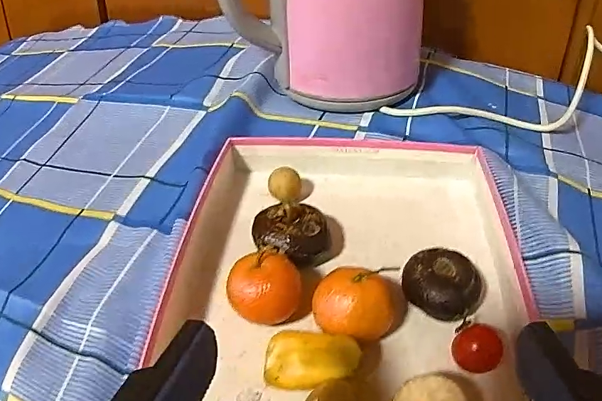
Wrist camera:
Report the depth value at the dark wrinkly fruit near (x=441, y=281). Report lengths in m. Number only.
0.225
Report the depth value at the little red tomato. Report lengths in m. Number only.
0.198
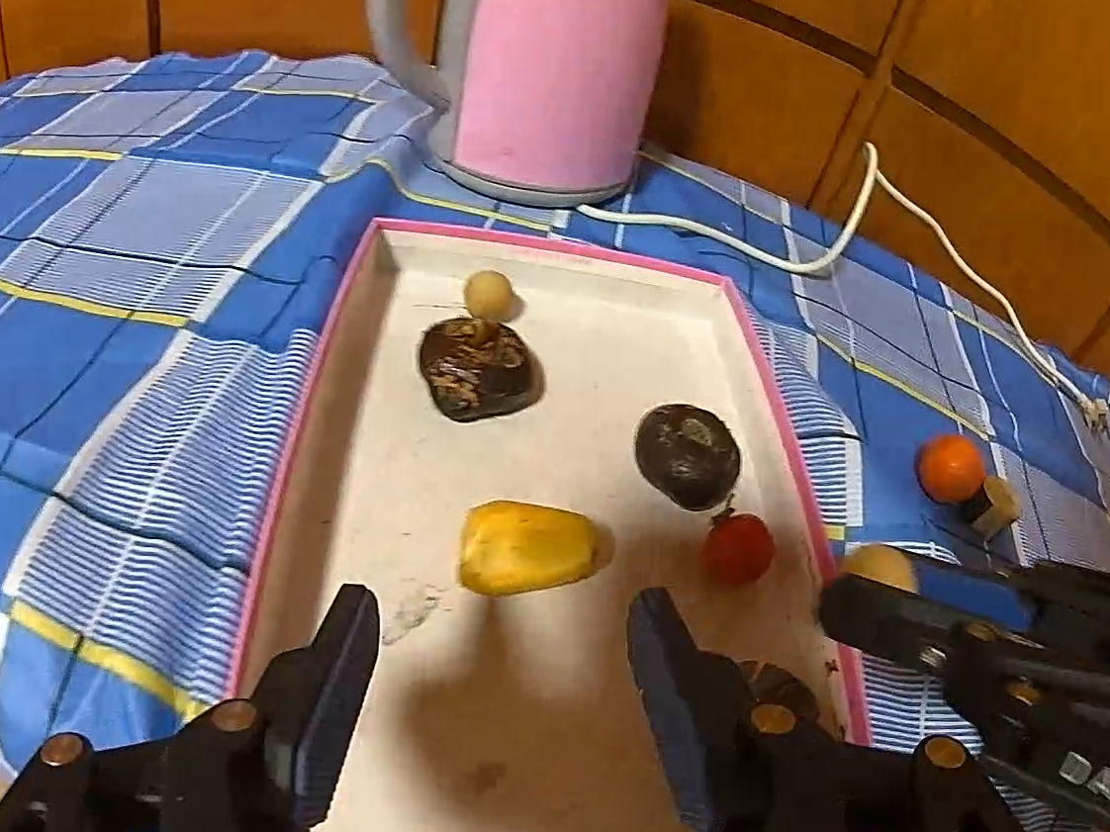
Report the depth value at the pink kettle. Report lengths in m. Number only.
0.276
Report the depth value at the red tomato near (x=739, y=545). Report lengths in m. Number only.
0.200
